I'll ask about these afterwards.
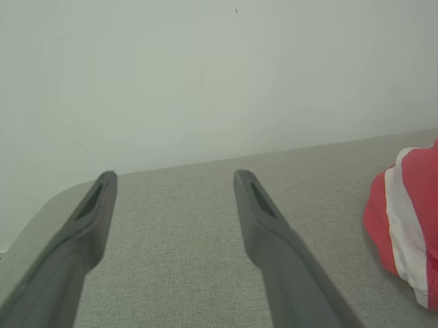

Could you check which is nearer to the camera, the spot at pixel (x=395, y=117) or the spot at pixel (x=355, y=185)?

the spot at pixel (x=355, y=185)

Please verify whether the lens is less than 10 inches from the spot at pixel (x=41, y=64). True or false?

false

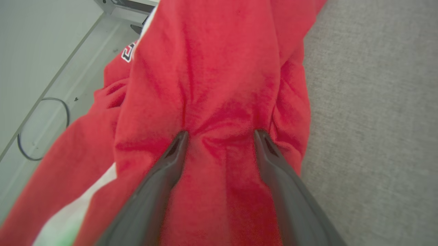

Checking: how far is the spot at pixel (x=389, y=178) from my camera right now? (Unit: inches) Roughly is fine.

3 inches

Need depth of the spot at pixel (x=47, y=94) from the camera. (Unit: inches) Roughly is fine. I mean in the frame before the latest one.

24 inches

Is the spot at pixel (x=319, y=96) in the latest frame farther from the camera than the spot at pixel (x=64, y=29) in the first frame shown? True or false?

false

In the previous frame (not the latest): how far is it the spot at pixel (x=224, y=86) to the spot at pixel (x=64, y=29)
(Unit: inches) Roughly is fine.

14 inches

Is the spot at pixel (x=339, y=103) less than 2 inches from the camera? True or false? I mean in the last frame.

false

